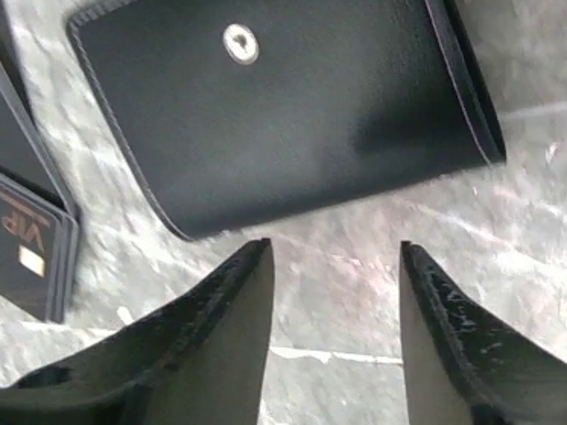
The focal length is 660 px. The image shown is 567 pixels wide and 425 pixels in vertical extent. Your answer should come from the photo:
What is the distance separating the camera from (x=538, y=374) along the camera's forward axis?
2.92 inches

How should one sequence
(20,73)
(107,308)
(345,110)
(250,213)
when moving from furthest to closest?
(107,308) → (20,73) → (250,213) → (345,110)

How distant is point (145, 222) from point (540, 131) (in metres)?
0.143

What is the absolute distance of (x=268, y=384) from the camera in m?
0.246

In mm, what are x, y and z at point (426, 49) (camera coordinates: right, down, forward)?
(34, -39, 151)

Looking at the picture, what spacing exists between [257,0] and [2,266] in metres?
0.171

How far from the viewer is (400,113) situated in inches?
6.31

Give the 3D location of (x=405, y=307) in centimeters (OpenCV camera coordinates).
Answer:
(2.6, 2.0, 13.7)

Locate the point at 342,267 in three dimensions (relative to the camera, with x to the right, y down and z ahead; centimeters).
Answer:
(2.0, 1.8, 21.1)

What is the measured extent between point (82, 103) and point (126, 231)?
48 millimetres

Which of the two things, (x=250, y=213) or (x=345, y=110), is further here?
(x=250, y=213)

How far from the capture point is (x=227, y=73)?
0.579ft

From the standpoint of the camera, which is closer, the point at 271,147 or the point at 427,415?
the point at 427,415

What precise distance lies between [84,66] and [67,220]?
0.240 ft

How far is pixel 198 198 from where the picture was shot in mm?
201

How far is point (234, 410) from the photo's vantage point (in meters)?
0.111

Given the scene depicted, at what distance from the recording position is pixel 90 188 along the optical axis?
25.1cm

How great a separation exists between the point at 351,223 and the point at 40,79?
0.410 ft

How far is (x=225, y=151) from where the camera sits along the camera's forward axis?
0.618 ft

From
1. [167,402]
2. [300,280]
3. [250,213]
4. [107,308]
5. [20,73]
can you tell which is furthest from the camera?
[107,308]

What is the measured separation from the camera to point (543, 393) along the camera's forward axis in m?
0.068

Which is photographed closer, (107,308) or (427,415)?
(427,415)

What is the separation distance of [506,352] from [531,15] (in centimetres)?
10.3
